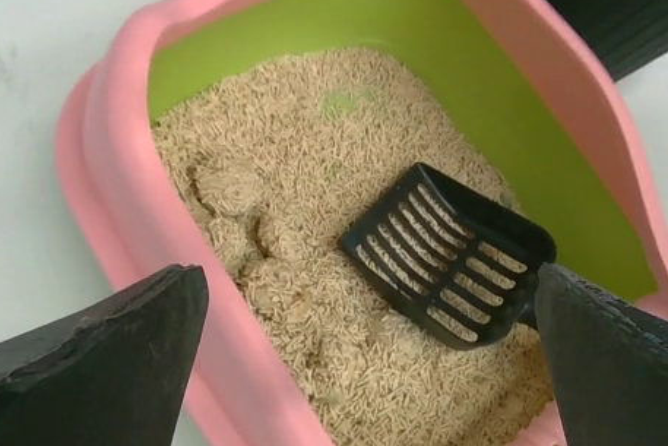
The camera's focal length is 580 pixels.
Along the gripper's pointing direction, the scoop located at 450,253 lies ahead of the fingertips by 14.3 centimetres.
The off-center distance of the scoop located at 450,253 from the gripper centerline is 5.5 centimetres right.
